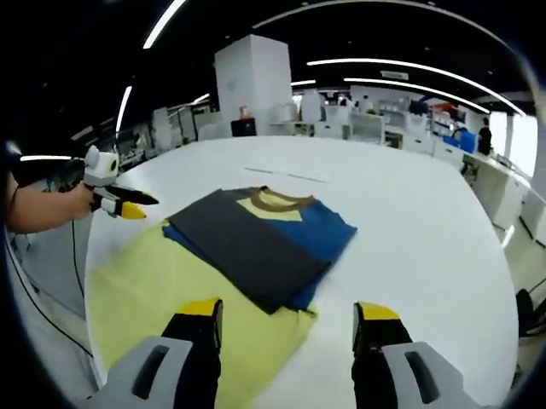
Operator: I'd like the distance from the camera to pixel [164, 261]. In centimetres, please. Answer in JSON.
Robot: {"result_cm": 23.2}
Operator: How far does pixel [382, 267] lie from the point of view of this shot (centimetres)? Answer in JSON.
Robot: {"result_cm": 19.2}
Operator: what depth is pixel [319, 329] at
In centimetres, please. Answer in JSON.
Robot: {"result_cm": 14.1}
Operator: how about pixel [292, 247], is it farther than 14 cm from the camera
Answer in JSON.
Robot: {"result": true}
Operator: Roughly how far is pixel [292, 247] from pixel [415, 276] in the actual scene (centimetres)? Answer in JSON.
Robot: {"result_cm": 16.4}
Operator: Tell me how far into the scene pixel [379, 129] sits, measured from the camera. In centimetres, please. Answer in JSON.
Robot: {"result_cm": 166.8}
